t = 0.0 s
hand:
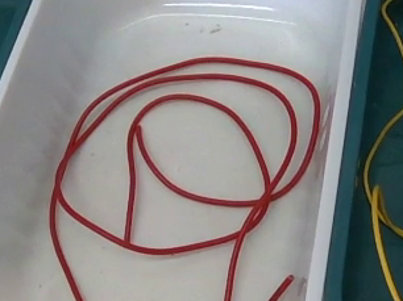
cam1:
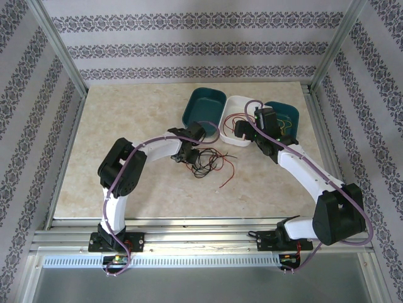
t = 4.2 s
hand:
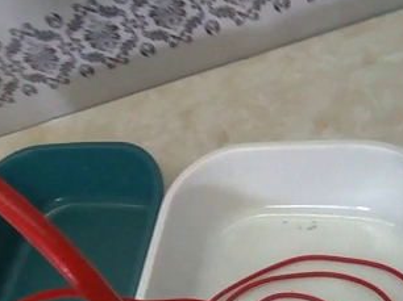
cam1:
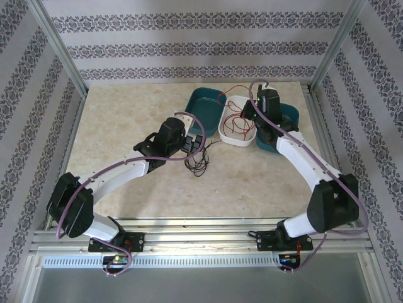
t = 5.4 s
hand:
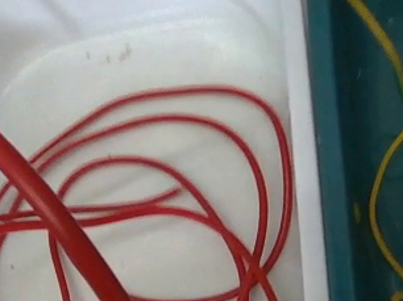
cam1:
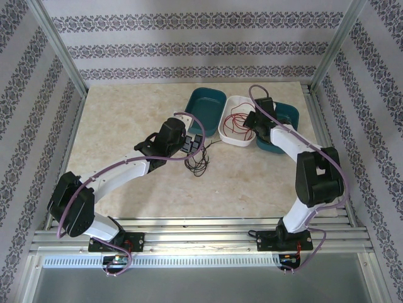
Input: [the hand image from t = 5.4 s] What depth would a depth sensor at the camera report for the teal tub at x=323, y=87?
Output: Close to 5.6 inches.
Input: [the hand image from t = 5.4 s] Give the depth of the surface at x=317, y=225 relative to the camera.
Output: Approximately 5.1 inches.
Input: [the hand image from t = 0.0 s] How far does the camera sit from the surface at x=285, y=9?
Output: The surface at x=285, y=9 sits about 12.5 inches away.
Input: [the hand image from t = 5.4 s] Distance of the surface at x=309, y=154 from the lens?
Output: Around 5.4 inches.
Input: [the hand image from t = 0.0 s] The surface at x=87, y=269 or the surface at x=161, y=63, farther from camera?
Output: The surface at x=161, y=63 is deeper.
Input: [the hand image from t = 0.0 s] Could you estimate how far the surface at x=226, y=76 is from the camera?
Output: About 12.2 inches from the camera.
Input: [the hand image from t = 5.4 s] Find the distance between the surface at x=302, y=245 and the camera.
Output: It's about 5.1 inches away.
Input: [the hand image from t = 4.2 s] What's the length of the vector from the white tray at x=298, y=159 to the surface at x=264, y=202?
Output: Somewhere around 2.0 inches.
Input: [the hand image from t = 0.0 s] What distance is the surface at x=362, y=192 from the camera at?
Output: Its depth is about 10.3 inches.
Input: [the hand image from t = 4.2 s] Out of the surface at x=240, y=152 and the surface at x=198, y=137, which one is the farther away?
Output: I think the surface at x=198, y=137.
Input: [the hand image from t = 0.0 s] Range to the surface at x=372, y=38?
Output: I'd say 9.2 inches.
